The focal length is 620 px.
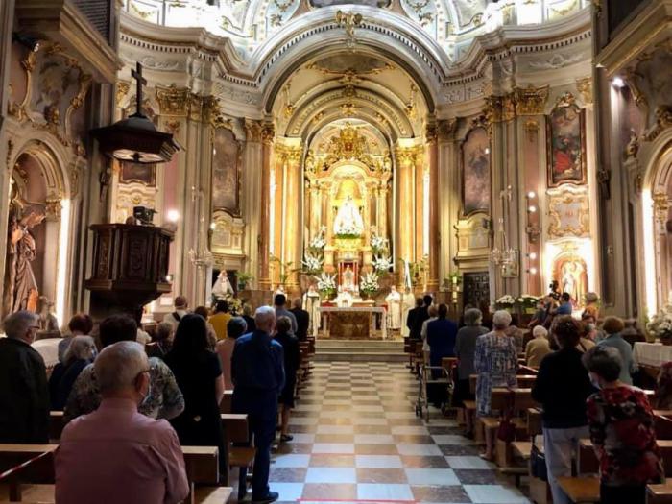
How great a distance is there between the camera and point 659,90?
9289mm

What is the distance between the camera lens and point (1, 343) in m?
3.56

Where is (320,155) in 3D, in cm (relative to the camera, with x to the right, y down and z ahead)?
(-64, -391, 2517)

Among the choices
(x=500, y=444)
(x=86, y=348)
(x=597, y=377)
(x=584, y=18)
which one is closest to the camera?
(x=597, y=377)

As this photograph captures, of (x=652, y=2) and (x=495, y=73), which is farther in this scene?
(x=495, y=73)

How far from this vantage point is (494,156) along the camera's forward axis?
16672 millimetres

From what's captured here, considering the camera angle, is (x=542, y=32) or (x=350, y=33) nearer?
(x=542, y=32)

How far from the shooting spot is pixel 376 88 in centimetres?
2303

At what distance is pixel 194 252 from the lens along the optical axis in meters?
16.0

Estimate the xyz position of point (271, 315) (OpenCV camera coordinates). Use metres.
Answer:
(-0.48, 0.47, 4.63)

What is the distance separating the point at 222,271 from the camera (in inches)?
641

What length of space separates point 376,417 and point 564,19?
11852 millimetres

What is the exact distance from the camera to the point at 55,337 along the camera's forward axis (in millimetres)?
7902

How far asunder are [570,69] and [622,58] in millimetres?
6918

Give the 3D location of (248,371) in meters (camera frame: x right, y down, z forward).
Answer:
(-0.63, 0.86, 4.51)

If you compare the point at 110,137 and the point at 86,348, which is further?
the point at 110,137

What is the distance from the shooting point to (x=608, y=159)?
1056 centimetres

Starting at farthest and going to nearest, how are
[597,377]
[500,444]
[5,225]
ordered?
[5,225], [500,444], [597,377]

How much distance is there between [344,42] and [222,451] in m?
17.0

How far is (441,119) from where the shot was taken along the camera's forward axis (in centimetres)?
1897

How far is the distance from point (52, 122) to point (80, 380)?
20.3 feet

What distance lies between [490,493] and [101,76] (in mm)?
7400

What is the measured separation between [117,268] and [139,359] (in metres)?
6.86
